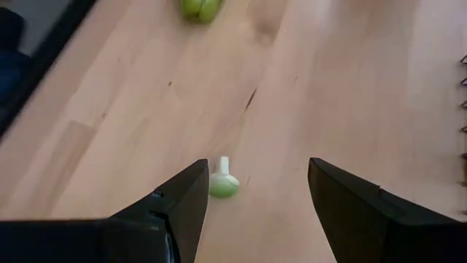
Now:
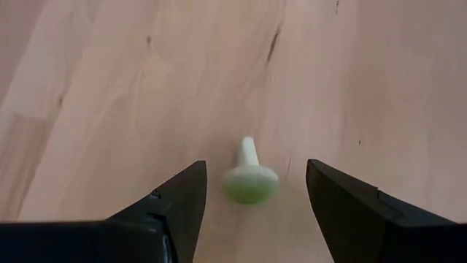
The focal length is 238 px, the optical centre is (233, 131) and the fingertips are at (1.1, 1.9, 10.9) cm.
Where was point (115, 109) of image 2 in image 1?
[141, 128]
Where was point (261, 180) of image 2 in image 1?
[229, 183]
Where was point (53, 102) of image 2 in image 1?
[99, 115]
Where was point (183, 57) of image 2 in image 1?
[191, 99]
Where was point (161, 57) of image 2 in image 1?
[176, 97]
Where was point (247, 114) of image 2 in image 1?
[227, 142]
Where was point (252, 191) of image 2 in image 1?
[223, 190]
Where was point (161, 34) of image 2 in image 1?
[179, 81]
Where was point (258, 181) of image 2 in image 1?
[227, 184]
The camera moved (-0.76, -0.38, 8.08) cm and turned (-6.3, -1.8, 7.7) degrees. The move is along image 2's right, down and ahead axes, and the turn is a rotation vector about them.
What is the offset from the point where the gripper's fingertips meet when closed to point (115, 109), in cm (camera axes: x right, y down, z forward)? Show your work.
Same point in image 1: (141, 128)
Lens distortion: small
With the camera's turn undone = (141, 128) rotated by (6.3, 1.8, -7.7) degrees = (148, 114)
Parallax in x = 148 - 115 = 33 px
Pixels from centre = 148 - 233 = -85 px
Depth = (focal length × move right - pixels from centre × move ahead) / parallax = (238 × (-0.76) - (-85) × 8.08) / 33 = (-180.88 - (-686.8)) / 33 = 505.92 / 33 = 15.3 cm
Right of the camera = (x - centre x) × depth / focal length = (115 - 233) × 15.3 / 238 = -7.6 cm
Down from the camera = (y - centre y) × depth / focal length = (109 - 131) × 15.3 / 238 = -1.4 cm
From the fingertips = (right, down, depth) - fingertips = (-7.6, -1.4, 15.3) - (1.1, 1.9, 10.9) = (-8.7, -3.3, 4.4) cm
Is that point where the fingertips would close? no
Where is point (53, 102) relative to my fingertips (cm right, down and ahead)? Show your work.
Same point in image 1: (99, 115)
Lens distortion: small
With the camera's turn undone = (99, 115) rotated by (6.3, 1.8, -7.7) degrees = (105, 107)
Parallax in x = 105 - 53 = 52 px
Pixels from centre = 105 - 233 = -128 px
Depth = (focal length × move right - pixels from centre × move ahead) / parallax = (238 × (-0.76) - (-128) × 8.08) / 52 = (-180.88 - (-1034.24)) / 52 = 853.36 / 52 = 16.4 cm
Right of the camera ≈ -12.6 cm
Down from the camera ≈ -2.0 cm
From the fingertips = (right, down, depth) - fingertips = (-12.6, -2.0, 16.4) - (1.1, 1.9, 10.9) = (-13.7, -3.9, 5.5) cm
Is that point where the fingertips would close? no
